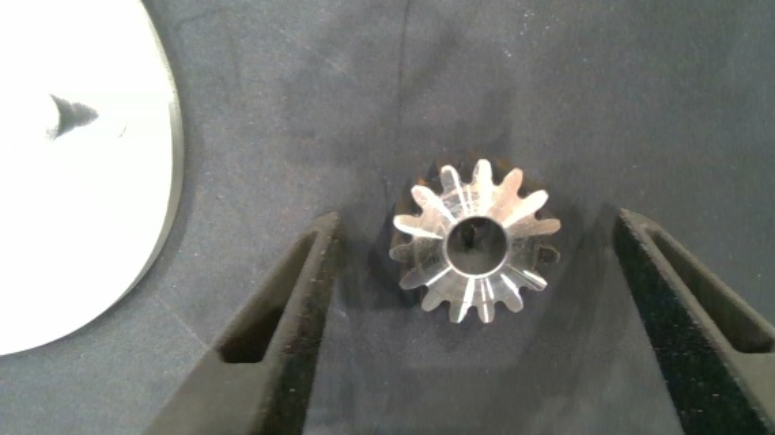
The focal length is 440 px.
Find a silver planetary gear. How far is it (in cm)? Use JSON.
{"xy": [469, 252], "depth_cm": 11.1}
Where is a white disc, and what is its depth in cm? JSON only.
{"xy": [91, 147], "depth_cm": 11.1}
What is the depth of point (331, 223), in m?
0.118
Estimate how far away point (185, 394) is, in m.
0.069
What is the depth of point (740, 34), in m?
0.118
